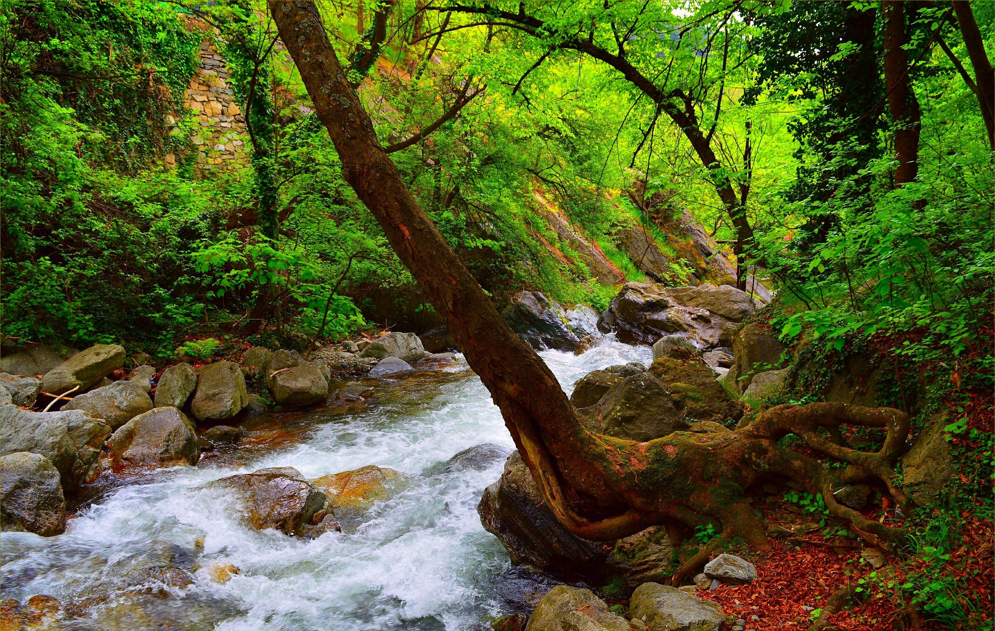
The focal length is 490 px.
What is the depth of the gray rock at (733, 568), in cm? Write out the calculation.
Edge pixels: (705, 565), (756, 577)
Actual span: about 36.3 cm
Apparent span = sqrt((756 - 705)^2 + (577 - 565)^2) = 52 px
Distance from the camera = focal length * actual span / apparent span = 490 * 36.3 / 52 = 342.1 cm
